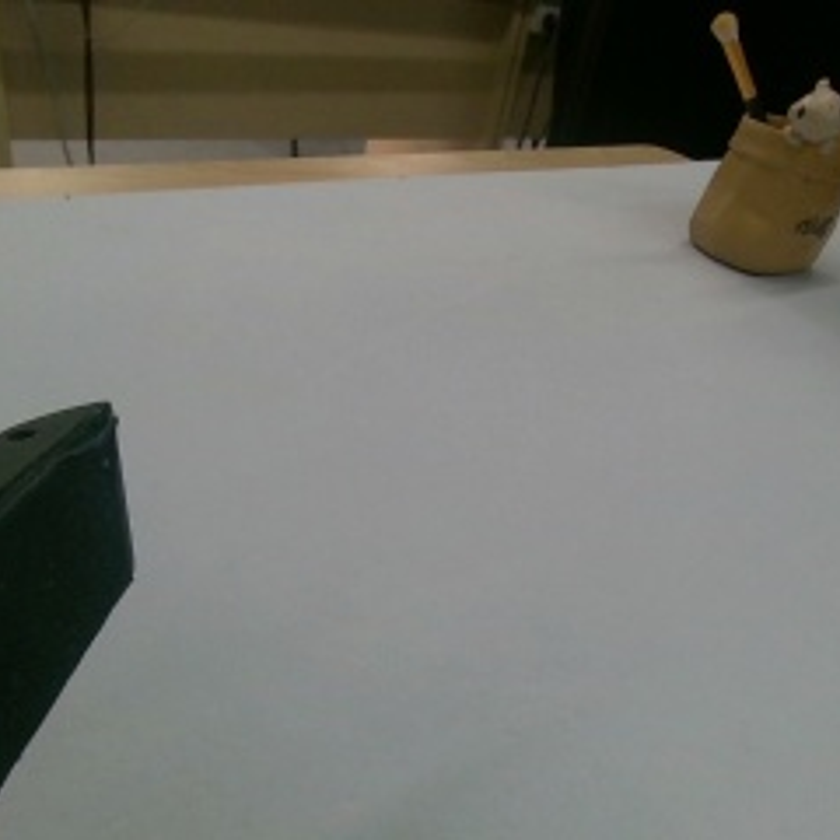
Q1. Width of the tan pouch-shaped holder at x=771, y=201 please. I need it in meters.
A1. 0.074 m.

Q2. What's the distance to the tan pouch-shaped holder at x=771, y=201 from the camera position in meters?
A2. 0.420 m.

